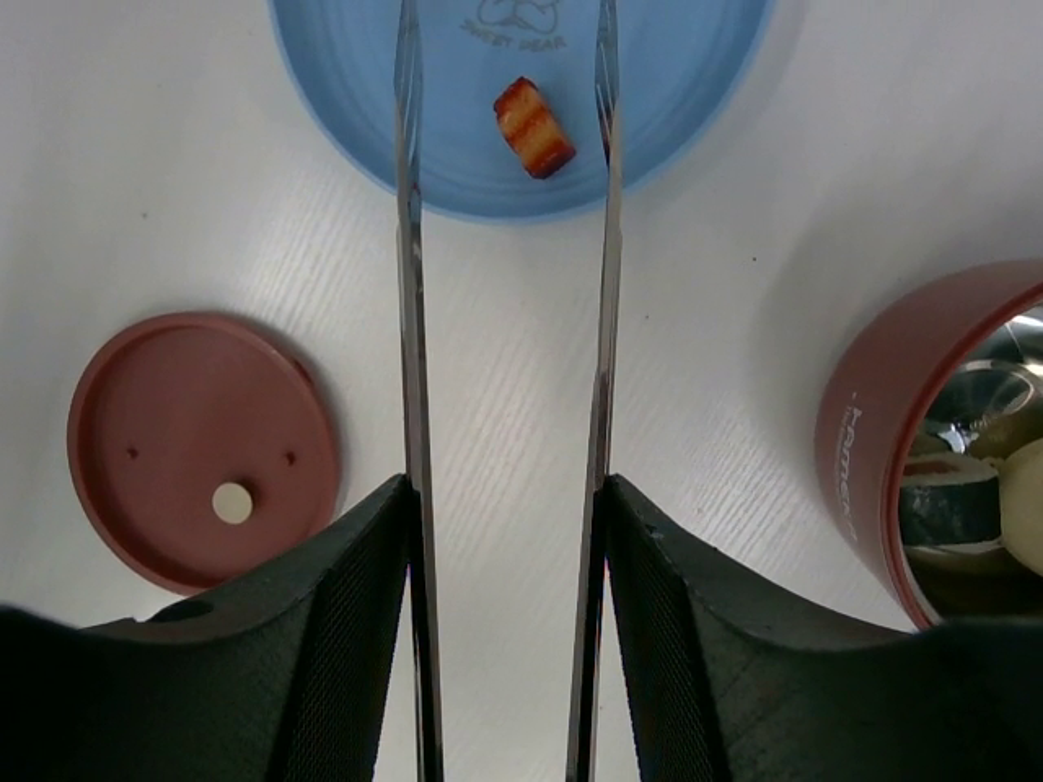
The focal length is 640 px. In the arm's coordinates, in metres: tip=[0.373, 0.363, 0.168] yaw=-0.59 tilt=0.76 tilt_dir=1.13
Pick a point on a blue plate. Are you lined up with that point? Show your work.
Blue plate: at (686, 49)
Going straight down, the gripper lands at: (552, 400)
Gap right in the image ≈ 0.053 m
Gap up in the image ≈ 0.147 m
Image right, in the arm's axes = (cos(yaw), sin(yaw)) = (cos(-0.59), sin(-0.59)) = (0.831, -0.556)
Image up, in the arm's axes = (-sin(yaw), cos(yaw)) = (0.556, 0.831)
Move = gap right × image right + gap up × image up = 0.053 × (0.831, -0.556) + 0.147 × (0.556, 0.831) = (0.126, 0.093) m
Goal = tip + move = (0.373, 0.363) + (0.126, 0.093) = (0.499, 0.456) m
Distance to move = √(0.126² + 0.093²) = 0.157 m
Lined up (within 0.02 m)? 0.157 ≥ 0.02, so no
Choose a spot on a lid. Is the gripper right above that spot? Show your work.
Lid: at (204, 455)
Going straight down, the gripper lands at: (552, 400)
Gap right in the image ≈ -0.175 m
Gap up in the image ≈ -0.033 m
Image right, in the arm's axes = (cos(yaw), sin(yaw)) = (cos(-0.59), sin(-0.59)) = (0.831, -0.556)
Image up, in the arm's axes = (-sin(yaw), cos(yaw)) = (0.556, 0.831)
Move = gap right × image right + gap up × image up = -0.175 × (0.831, -0.556) + (-0.033) × (0.556, 0.831) = (-0.164, 0.070) m
Goal = tip + move = (0.373, 0.363) + (-0.164, 0.070) = (0.209, 0.433) m
Distance to move = √((-0.164)² + 0.070²) = 0.178 m
Lined up (within 0.02 m)? 0.178 ≥ 0.02, so no
